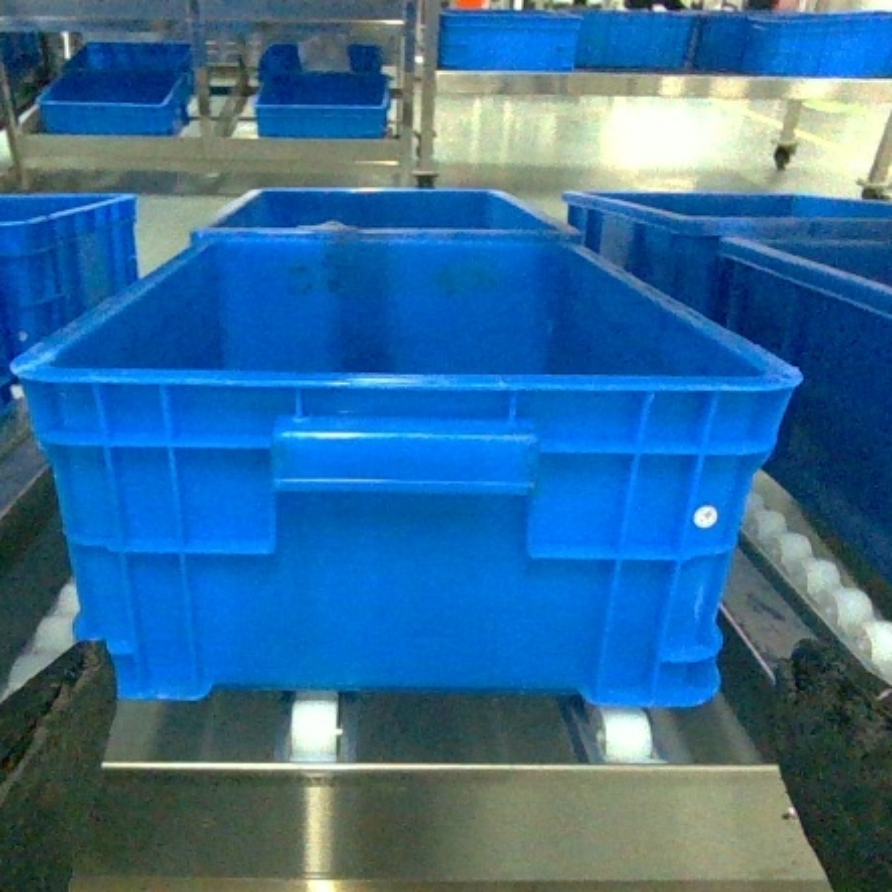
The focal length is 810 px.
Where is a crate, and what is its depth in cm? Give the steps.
Location: (401, 484)
Endpoints: (47, 458), (758, 470)
Apparent size = √((758 - 47)² + (470 - 458)²) = 711 px
Physical size ≈ 29.6 cm
Distance from the camera = focal length · physical size / apparent size = 810 · 29.6 / 711 = 33.7 cm
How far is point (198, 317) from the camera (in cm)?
63.4
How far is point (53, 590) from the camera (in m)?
0.521
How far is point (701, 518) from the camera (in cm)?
34.4
